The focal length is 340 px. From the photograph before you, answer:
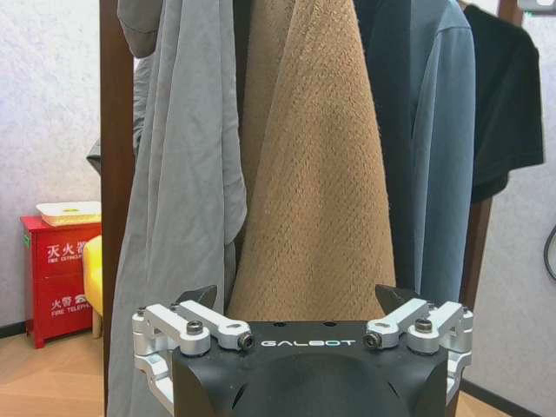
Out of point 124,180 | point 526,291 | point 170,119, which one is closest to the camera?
point 170,119

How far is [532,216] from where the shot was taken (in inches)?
53.22

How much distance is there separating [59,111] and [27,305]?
917 millimetres

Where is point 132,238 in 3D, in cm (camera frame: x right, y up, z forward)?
(-14.0, -2.4, 32.7)

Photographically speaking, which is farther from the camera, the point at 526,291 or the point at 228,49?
the point at 526,291

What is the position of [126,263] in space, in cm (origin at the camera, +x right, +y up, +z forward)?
(-14.8, -4.9, 33.0)

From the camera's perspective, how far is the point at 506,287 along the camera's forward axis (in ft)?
4.679

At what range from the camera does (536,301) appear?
1361 millimetres

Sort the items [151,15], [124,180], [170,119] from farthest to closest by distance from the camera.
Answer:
[124,180], [151,15], [170,119]

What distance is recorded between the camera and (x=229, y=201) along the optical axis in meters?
0.280

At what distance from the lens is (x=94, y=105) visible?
5.558 ft

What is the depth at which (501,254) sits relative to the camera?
143.3 centimetres

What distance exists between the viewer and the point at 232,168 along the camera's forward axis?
0.909ft

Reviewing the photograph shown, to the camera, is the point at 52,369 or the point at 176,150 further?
the point at 52,369

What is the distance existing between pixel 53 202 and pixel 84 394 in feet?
2.938

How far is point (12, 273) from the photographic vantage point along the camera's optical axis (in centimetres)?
157.2

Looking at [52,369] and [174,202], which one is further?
[52,369]

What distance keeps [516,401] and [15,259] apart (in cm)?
230.1

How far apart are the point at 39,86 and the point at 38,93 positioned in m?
0.031

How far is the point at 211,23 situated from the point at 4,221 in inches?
68.98

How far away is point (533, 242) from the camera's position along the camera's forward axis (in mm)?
1353

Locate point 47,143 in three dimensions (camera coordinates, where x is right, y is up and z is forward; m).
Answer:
(-1.092, 0.326, 1.598)

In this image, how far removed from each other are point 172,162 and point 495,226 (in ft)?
5.080
